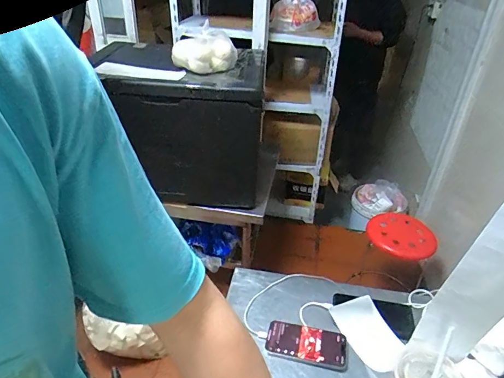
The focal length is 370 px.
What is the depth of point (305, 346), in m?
0.693
